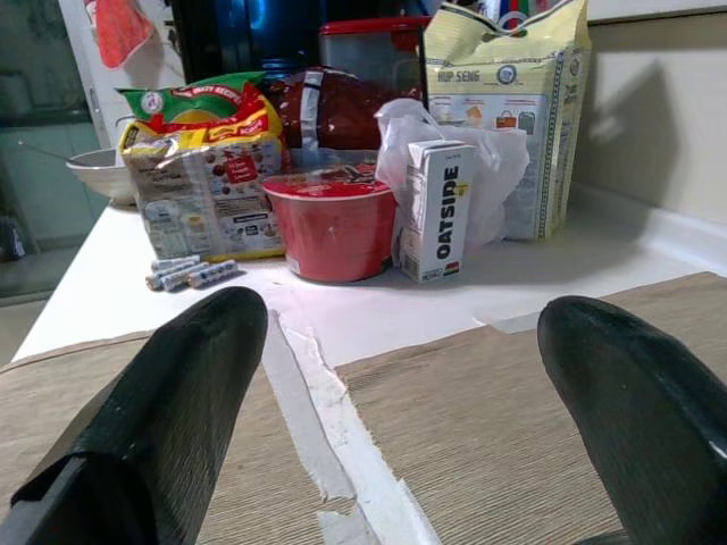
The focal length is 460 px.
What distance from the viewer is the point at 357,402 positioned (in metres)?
0.268

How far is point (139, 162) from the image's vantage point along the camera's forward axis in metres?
0.413

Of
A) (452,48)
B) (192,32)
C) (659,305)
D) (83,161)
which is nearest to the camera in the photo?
(659,305)

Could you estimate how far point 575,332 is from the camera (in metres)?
0.089

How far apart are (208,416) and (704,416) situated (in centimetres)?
7.1

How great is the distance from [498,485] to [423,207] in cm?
22.0

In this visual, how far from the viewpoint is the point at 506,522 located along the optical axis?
0.194 meters

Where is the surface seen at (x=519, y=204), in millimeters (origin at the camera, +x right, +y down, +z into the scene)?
(150, -66, 455)

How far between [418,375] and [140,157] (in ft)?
1.042

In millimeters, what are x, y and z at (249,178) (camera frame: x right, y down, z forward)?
(-112, -87, 429)

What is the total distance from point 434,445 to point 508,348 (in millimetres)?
103

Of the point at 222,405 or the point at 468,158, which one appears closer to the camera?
the point at 222,405

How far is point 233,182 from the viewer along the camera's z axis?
428 mm

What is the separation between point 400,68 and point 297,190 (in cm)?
22.2

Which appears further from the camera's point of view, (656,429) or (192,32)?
(192,32)

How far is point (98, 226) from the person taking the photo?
0.574 metres

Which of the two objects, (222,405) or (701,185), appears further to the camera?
(701,185)

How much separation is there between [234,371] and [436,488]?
160 mm

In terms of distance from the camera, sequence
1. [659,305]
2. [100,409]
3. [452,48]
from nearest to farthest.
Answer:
[100,409] → [659,305] → [452,48]

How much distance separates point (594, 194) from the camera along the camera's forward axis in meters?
0.523

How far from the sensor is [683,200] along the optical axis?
0.432 metres

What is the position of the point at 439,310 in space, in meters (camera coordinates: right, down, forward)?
(0.055, 0.031, 0.362)

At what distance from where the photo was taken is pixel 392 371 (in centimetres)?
29.3
